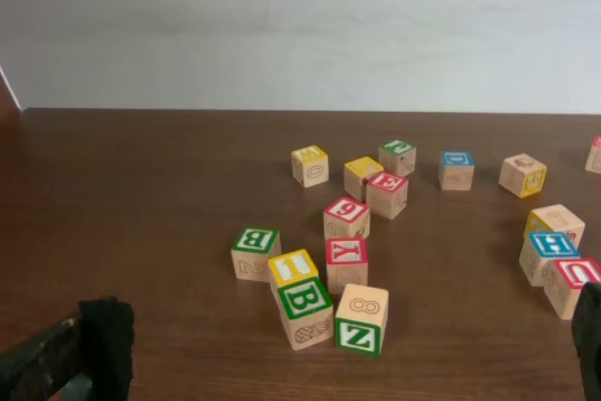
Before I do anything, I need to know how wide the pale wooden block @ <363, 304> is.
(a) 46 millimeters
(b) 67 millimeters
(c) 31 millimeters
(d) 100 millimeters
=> c
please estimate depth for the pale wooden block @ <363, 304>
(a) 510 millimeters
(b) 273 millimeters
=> b
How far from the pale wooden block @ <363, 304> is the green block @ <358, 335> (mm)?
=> 19 millimeters
